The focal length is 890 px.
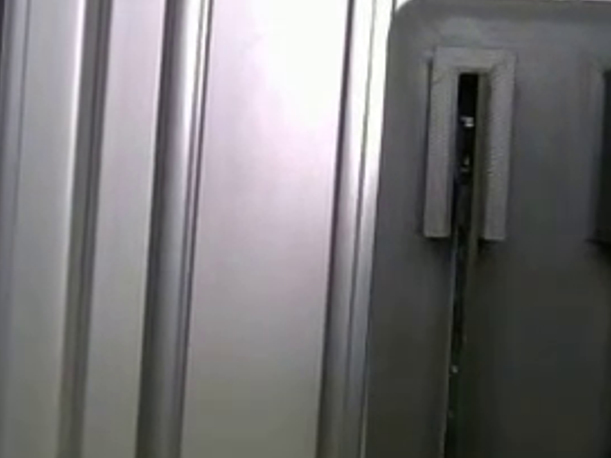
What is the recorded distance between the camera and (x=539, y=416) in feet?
0.593

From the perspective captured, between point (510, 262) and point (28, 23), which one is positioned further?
point (28, 23)

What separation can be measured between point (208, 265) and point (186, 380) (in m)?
0.026

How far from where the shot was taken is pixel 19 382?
8.04 inches

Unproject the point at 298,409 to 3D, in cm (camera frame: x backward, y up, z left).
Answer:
(-19.8, -4.0, 0.1)

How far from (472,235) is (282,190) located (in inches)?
2.07

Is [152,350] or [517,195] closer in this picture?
[517,195]

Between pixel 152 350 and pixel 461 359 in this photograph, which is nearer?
pixel 461 359

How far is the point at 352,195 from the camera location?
0.640 ft

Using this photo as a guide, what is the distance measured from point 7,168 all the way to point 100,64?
0.031 meters

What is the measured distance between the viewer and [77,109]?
0.200 metres

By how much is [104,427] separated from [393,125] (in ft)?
0.305

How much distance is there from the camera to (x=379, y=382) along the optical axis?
7.29 inches

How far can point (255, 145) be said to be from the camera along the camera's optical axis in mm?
196

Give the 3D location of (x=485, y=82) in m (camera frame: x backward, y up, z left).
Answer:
(-0.159, 0.027, -0.033)

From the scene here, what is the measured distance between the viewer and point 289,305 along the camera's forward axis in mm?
197

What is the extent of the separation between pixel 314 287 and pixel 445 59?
0.061m

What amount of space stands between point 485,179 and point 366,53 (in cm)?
4.9

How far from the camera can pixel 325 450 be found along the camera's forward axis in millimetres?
198

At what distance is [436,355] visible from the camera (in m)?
0.183

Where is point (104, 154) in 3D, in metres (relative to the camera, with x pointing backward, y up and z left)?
(-0.200, 0.017, 0.044)
